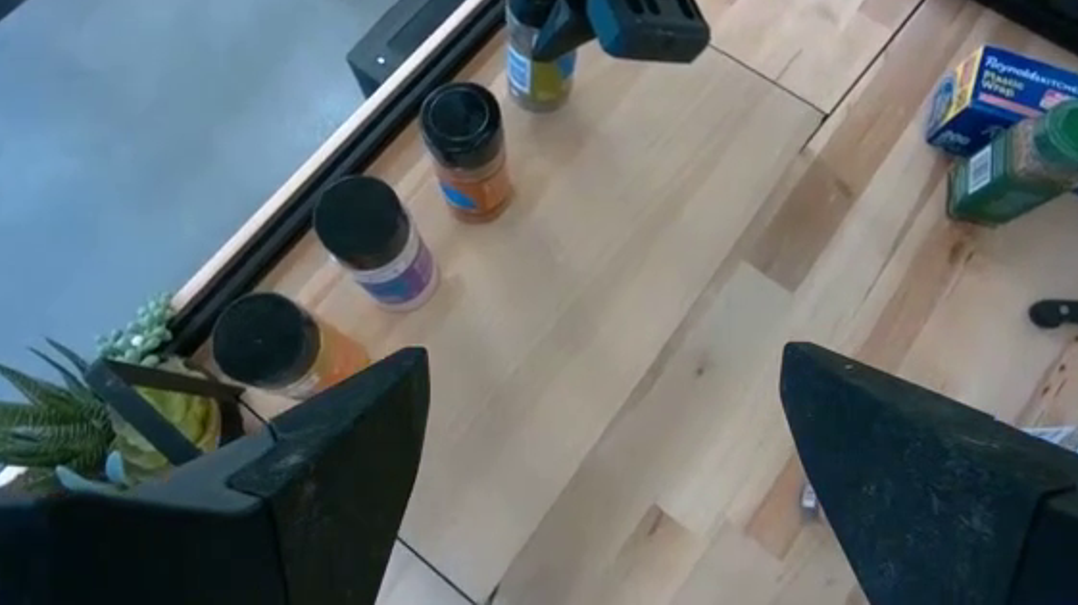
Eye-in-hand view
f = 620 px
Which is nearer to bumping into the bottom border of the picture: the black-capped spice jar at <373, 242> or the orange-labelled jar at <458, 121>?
the black-capped spice jar
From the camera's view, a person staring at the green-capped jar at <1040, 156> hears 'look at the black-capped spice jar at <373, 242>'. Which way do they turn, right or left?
left
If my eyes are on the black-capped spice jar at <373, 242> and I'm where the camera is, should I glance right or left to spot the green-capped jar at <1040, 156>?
right
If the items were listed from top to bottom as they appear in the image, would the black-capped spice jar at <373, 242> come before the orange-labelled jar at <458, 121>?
no
